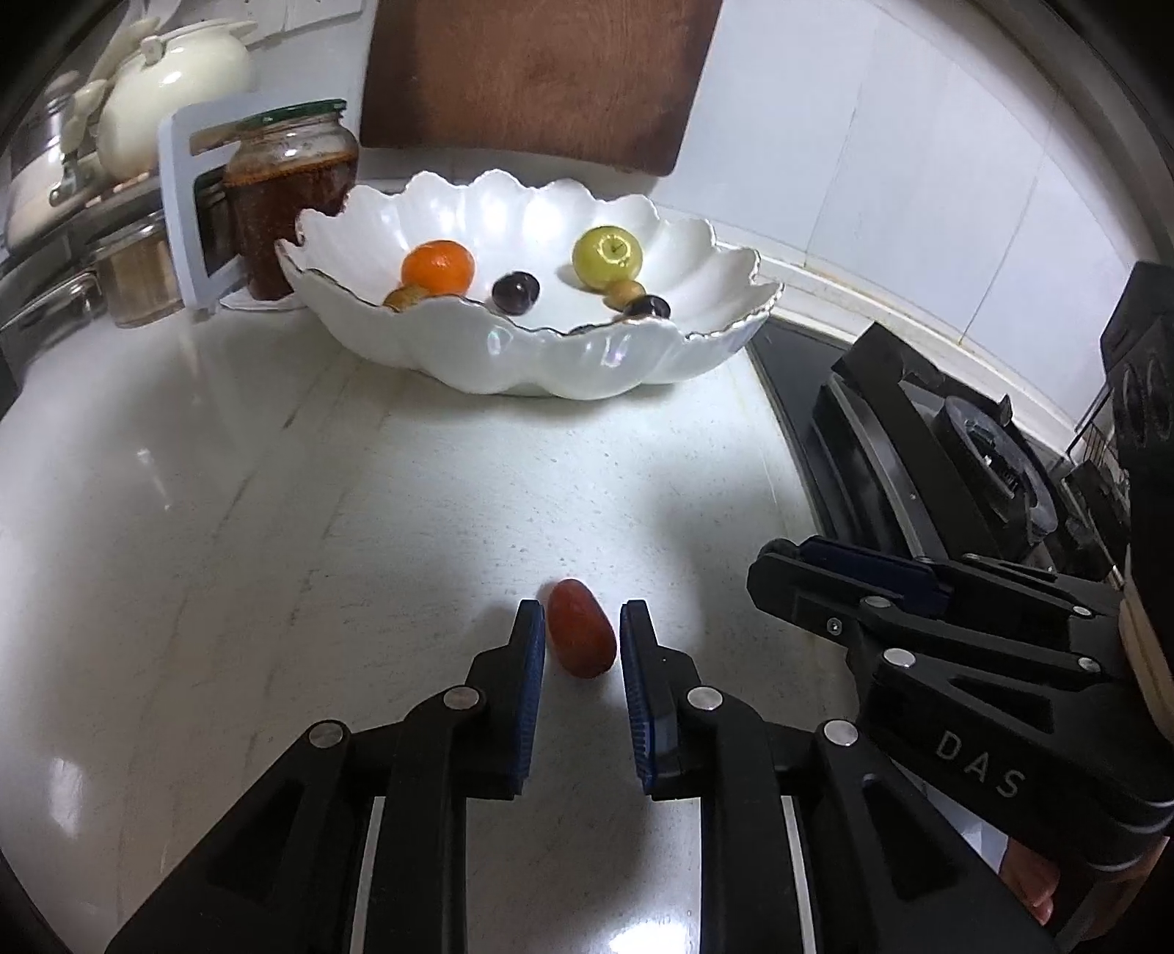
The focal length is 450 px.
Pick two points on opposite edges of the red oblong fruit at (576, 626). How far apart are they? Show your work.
True size ~ 3.2 cm
Edges: (554, 583), (600, 674)
Size in the image = sqrt((600 - 554)**2 + (674 - 583)**2) = 102 px
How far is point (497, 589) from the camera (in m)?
0.147
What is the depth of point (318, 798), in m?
0.048
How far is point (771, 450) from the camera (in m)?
0.224
